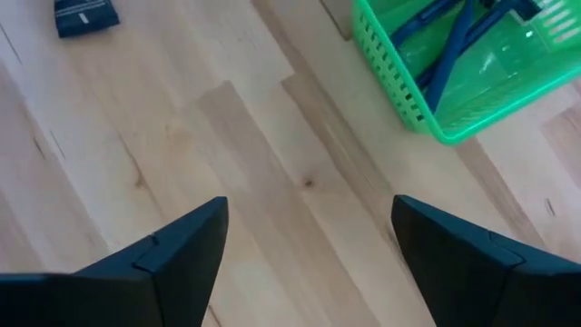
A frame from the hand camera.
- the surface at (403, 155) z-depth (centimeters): 21.4
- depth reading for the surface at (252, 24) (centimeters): 21.7
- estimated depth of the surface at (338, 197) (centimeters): 21.1
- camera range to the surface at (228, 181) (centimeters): 21.0
